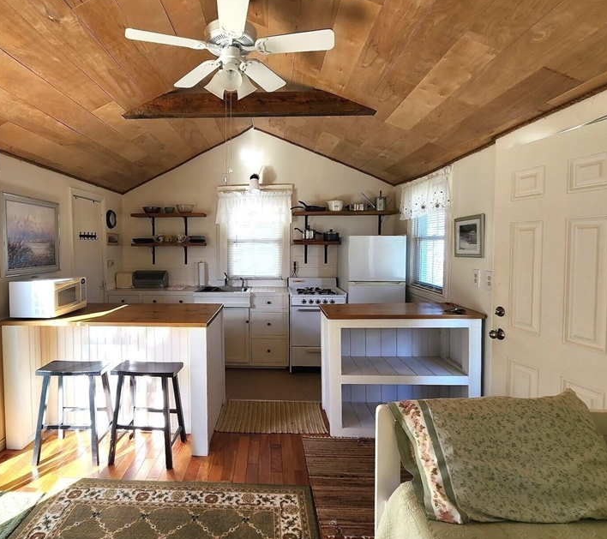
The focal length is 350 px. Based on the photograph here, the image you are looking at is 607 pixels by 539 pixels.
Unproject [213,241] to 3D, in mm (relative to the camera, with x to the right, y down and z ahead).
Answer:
(-1149, -369, 4622)

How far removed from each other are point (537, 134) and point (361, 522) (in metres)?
2.30

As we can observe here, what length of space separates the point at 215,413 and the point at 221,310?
2.60 ft

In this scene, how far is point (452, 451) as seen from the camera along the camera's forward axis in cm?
108

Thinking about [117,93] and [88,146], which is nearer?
[117,93]

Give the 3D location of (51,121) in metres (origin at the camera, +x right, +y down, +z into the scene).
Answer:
(-1.68, -1.00, 2.46)

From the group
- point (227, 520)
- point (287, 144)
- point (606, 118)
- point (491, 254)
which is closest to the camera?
point (606, 118)

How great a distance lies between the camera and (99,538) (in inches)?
70.2

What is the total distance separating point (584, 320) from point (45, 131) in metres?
3.45

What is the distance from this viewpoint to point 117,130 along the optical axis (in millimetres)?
2951

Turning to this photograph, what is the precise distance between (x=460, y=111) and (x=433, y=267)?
1.69 meters

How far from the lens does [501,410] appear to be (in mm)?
1165

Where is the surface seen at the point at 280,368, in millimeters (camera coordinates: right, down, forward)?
(-254, 1143, 4176)

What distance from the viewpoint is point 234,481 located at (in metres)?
2.20

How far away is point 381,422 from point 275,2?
217 cm

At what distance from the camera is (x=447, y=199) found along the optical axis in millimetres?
2945

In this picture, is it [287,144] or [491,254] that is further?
[287,144]

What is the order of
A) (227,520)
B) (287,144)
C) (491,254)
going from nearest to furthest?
(227,520) → (491,254) → (287,144)

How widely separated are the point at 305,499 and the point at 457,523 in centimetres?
124

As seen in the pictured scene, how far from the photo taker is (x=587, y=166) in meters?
1.52

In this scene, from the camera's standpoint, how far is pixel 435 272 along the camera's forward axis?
344cm

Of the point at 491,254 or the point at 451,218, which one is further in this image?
the point at 451,218

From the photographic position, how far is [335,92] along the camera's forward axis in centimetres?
265
